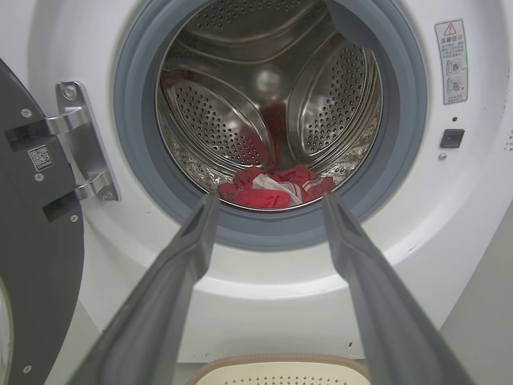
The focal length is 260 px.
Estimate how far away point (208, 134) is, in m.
0.70
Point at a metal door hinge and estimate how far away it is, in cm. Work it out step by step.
Pixel: (71, 126)
Edge pixels: (57, 83), (93, 195)
Size in pixels = sqrt((93 - 57)**2 + (195 - 83)**2) = 118 px
Actual size ~ 12.1 cm
Distance = focal length * actual size / size in pixels = 260 * 12.1 / 118 = 26.7 cm
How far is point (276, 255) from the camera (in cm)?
38.5
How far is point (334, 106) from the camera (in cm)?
66.6
